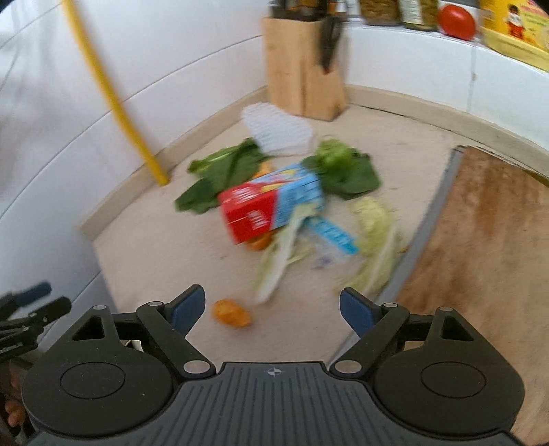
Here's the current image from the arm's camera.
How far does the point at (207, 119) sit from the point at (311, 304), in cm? around 42.7 centimeters
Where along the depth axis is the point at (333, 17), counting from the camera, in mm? around 291 millimeters
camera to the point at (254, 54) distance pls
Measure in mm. around 473 millimeters
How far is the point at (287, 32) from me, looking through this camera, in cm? around 32.8 centimeters
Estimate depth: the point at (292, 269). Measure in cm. around 26.0 centimeters
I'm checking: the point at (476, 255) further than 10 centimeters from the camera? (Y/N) Y
